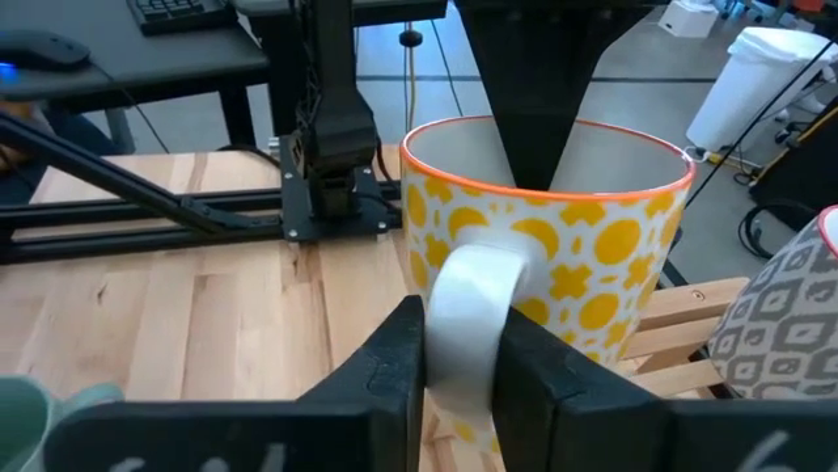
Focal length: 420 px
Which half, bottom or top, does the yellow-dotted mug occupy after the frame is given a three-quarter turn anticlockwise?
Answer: bottom
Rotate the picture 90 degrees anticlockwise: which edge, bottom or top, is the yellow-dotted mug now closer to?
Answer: top
